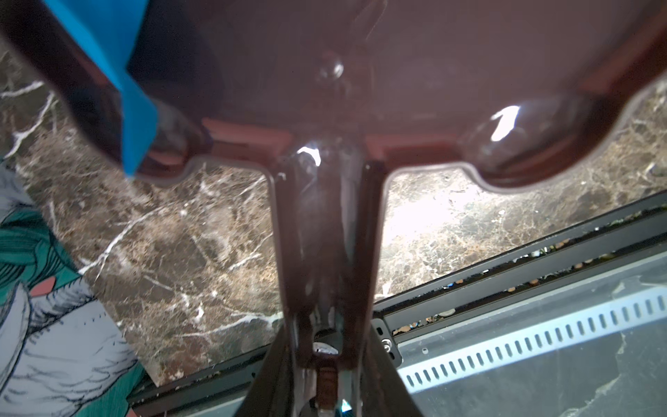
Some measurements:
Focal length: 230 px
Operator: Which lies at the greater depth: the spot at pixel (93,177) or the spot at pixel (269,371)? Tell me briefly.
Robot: The spot at pixel (93,177) is farther.
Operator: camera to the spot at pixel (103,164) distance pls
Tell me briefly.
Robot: Its depth is about 28.7 centimetres.
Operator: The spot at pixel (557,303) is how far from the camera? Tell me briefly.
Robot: It's roughly 25.8 centimetres from the lens.
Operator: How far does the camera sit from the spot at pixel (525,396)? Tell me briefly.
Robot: Its depth is about 28.6 centimetres.
